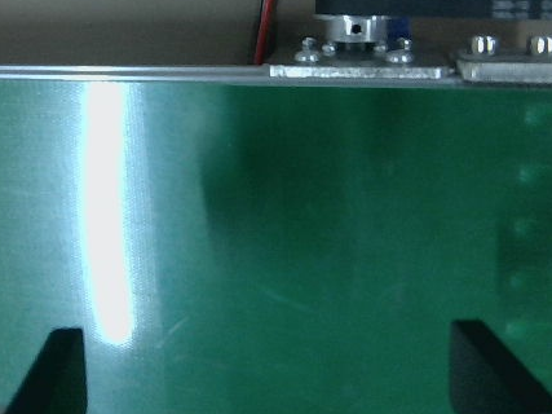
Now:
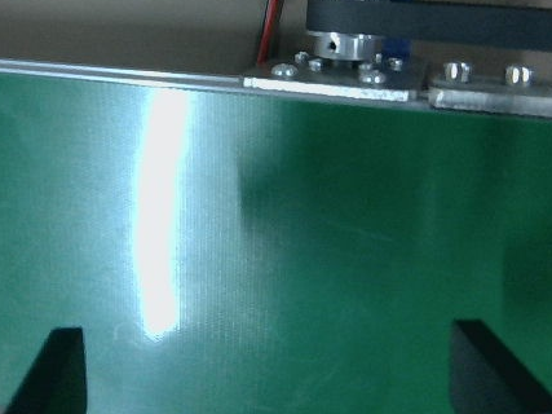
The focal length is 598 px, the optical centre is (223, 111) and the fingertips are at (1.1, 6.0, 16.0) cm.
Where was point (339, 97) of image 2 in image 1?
[372, 79]
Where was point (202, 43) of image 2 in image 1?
[198, 35]
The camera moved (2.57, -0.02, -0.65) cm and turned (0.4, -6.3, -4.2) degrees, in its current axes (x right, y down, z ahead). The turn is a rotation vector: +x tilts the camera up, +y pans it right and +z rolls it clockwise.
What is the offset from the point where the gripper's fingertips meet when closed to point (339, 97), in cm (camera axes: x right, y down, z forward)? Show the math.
In image 1: (372, 79)
Lens distortion: small
With the camera's turn undone = (372, 79) rotated by (-0.4, 6.3, 4.2) degrees = (446, 96)
Shift in x = 446 - 339 = 107 px
Pixels from centre = 446 - 223 = 223 px
Depth = (focal length · move right - pixels from centre · move ahead) / shift = (598 · 2.57 - 223 · (-0.65)) / 107 = (1536.86 - (-144.95)) / 107 = 1681.81 / 107 = 15.7 cm
Right of the camera = (x - centre x) · depth / focal length = (339 - 223) · 15.7 / 598 = 3.0 cm
Down from the camera = (y - centre y) · depth / focal length = (97 - 111) · 15.7 / 598 = -0.4 cm
From the fingertips = (right, down, depth) - fingertips = (3.0, -0.4, 15.7) - (1.1, 6.0, 16.0) = (1.9, -6.4, -0.3) cm
Between the fingers? no
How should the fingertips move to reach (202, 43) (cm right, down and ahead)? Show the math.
In image 1: (198, 35)
Lens distortion: small
With the camera's turn undone = (198, 35) rotated by (-0.4, 6.3, 4.2) degrees = (269, 40)
Shift in x = 269 - 202 = 67 px
Pixels from centre = 269 - 223 = 46 px
Depth = (focal length · move right - pixels from centre · move ahead) / shift = (598 · 2.57 - 46 · (-0.65)) / 67 = (1536.86 - (-29.9)) / 67 = 1566.76 / 67 = 23.4 cm
Right of the camera = (x - centre x) · depth / focal length = (202 - 223) · 23.4 / 598 = -0.8 cm
Down from the camera = (y - centre y) · depth / focal length = (43 - 111) · 23.4 / 598 = -2.7 cm
From the fingertips = (right, down, depth) - fingertips = (-0.8, -2.7, 23.4) - (1.1, 6.0, 16.0) = (-1.9, -8.7, 7.4) cm
Between the fingers? no
